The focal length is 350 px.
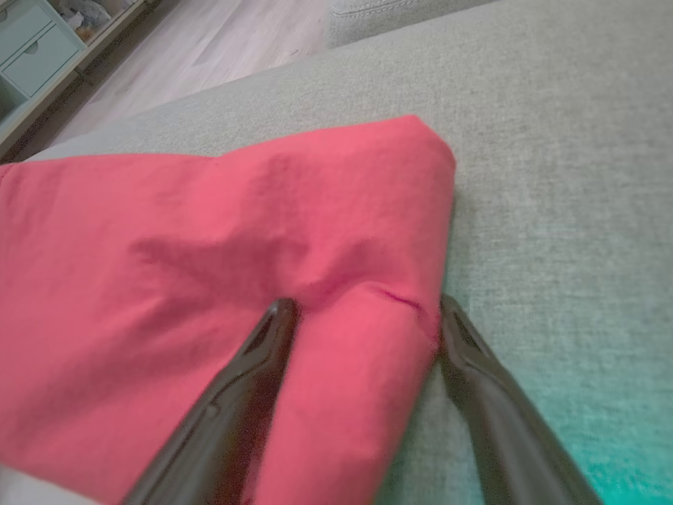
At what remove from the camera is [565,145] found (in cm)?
10.8

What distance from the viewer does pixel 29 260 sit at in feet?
0.48

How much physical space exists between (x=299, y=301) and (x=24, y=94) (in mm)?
2212

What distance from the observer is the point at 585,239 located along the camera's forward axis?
8.8 centimetres

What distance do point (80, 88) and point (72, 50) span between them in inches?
14.29

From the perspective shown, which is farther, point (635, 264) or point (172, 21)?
point (172, 21)

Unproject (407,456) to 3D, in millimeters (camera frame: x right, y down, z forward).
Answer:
(17, 48, 77)

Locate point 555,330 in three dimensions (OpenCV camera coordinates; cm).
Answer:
(5.3, 1.9, 7.9)

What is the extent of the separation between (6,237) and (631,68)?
0.863 ft

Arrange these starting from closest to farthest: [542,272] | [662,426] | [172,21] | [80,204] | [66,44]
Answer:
[662,426] < [542,272] < [80,204] < [66,44] < [172,21]

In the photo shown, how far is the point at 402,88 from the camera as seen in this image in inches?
6.56

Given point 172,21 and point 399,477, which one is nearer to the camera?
point 399,477

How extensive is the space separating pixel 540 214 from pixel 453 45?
0.400 feet

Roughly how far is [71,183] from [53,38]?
226.8 centimetres

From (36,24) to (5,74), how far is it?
312 mm

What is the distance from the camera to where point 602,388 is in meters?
0.07

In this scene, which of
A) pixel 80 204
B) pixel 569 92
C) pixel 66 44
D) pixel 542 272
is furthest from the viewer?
pixel 66 44

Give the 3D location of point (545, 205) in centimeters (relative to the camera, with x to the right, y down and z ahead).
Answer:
(6.1, -1.4, 9.9)

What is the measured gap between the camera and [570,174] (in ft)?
0.33

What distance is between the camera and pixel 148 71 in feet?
5.82

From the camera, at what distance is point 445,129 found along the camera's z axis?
0.440 feet

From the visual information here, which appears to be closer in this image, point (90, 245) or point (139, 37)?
point (90, 245)

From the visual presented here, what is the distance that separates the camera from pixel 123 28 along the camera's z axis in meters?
2.52
